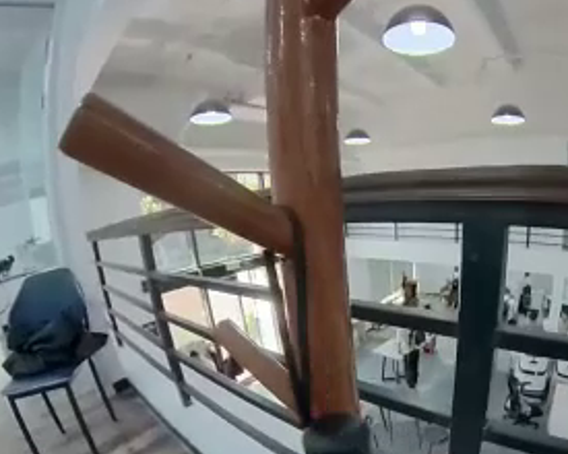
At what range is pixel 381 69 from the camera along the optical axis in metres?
5.290

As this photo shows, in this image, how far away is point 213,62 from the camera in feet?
16.368

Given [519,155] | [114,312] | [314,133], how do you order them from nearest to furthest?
[314,133], [114,312], [519,155]

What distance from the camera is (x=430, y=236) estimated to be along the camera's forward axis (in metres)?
6.436

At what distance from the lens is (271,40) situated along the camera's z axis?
0.491ft

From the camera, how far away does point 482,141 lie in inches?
206.23

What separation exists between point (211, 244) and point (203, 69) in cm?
346.6

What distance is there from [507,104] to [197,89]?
17.478ft

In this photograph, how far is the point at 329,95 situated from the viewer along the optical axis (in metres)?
0.142

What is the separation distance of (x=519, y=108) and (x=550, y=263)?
9.405 feet

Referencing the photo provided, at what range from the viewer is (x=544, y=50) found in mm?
3803

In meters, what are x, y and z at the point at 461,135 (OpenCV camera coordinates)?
(3.251, -1.952, 5.464)

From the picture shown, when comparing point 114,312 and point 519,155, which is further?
point 519,155

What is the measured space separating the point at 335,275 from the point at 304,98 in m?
0.081

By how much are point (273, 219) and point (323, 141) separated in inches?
1.59

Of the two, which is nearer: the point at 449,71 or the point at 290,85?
the point at 290,85

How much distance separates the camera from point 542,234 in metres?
4.420

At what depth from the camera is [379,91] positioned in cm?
604.9

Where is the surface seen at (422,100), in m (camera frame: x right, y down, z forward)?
(2.551, -2.656, 5.849)

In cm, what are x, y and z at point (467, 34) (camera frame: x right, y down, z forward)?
(243.4, -307.2, 399.8)

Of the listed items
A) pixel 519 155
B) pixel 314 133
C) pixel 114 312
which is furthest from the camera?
pixel 519 155

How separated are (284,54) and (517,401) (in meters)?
6.324
